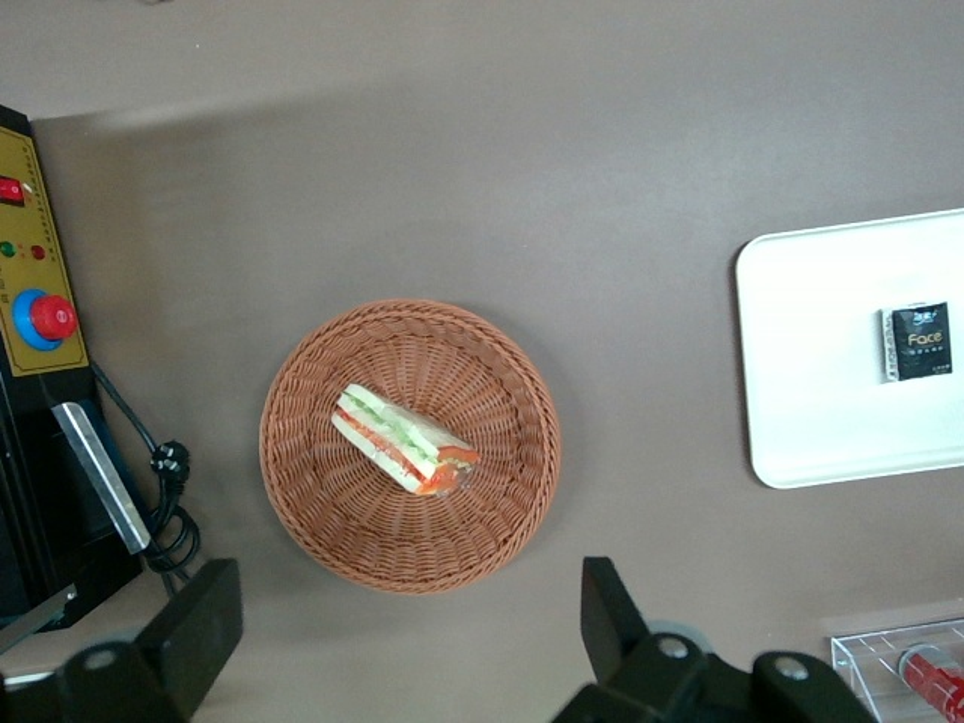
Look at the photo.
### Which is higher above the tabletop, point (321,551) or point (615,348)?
Point (321,551)

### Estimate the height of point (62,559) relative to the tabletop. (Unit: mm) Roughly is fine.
Roughly 113 millimeters

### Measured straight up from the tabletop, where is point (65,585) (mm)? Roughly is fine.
Roughly 119 millimeters

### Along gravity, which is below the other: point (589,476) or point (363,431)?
Point (589,476)

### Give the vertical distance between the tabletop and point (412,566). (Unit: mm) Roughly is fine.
Roughly 30 millimeters

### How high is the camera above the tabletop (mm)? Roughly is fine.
Roughly 606 millimeters

